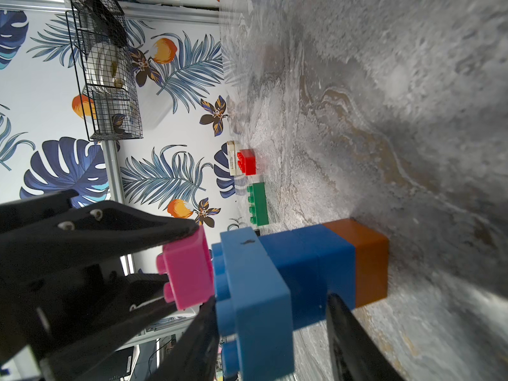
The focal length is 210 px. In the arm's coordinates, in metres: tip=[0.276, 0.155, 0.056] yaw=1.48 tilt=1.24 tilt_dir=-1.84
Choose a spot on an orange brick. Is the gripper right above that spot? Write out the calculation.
Orange brick: at (371, 263)
Going straight down, the gripper lands at: (379, 278)
Error right in the image ~ 0.006 m (measured in the arm's xy plane; from this camera angle, the point appears left of the landing spot)
Error up in the image ~ 0.016 m
Image right, in the arm's axes = (cos(yaw), sin(yaw)) = (cos(1.48), sin(1.48)) = (0.091, 0.996)
Image up, in the arm's axes = (-sin(yaw), cos(yaw)) = (-0.996, 0.091)
Move = error right * image right + error up * image up = 0.006 * (0.091, 0.996) + 0.016 * (-0.996, 0.091) = (-0.015, 0.007) m
Goal = tip + move = (0.276, 0.155) + (-0.015, 0.007) = (0.261, 0.162) m
Length of the move = sqrt((-0.015)**2 + 0.007**2) = 0.017 m
Lined up (within 0.02 m)? 0.017 < 0.02, so yes
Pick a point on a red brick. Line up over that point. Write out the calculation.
Red brick: at (247, 162)
Going straight down, the gripper lands at: (379, 278)
Error right in the image ~ -0.292 m
Error up in the image ~ 0.005 m
Image right, in the arm's axes = (cos(yaw), sin(yaw)) = (cos(1.48), sin(1.48)) = (0.091, 0.996)
Image up, in the arm's axes = (-sin(yaw), cos(yaw)) = (-0.996, 0.091)
Move = error right * image right + error up * image up = -0.292 * (0.091, 0.996) + 0.005 * (-0.996, 0.091) = (-0.032, -0.290) m
Goal = tip + move = (0.276, 0.155) + (-0.032, -0.290) = (0.244, -0.135) m
Length of the move = sqrt((-0.032)**2 + (-0.290)**2) = 0.292 m
Already lined up (within 0.02 m)? 0.292 >= 0.02, so no
